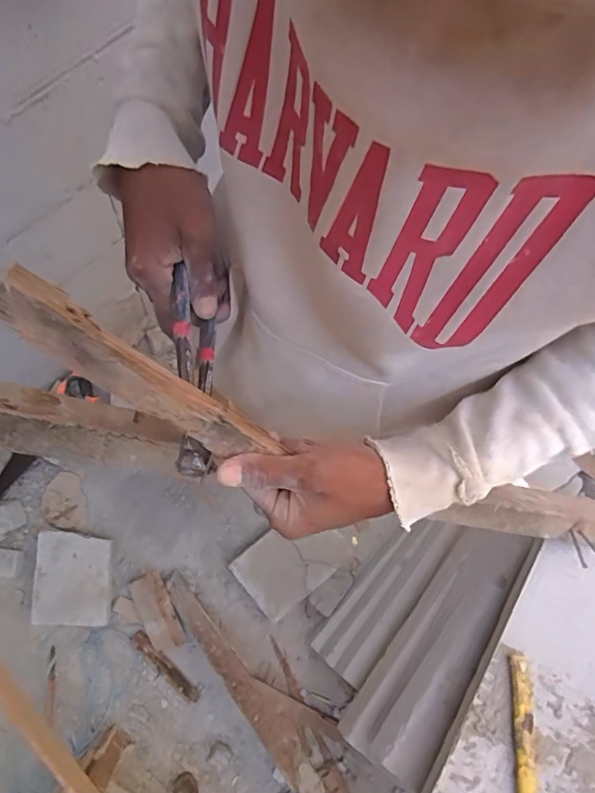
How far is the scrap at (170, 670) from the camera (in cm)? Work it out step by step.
Endpoints: (134, 634), (197, 700)
Actual size ≈ 25.2 cm
Size in the image = √((197 − 134)² + (700 − 634)²) = 91 px
Focal length ≈ 470 px
Depth = focal length × actual size ÷ size in the image = 470 × 25.2 ÷ 91 = 130.2 cm
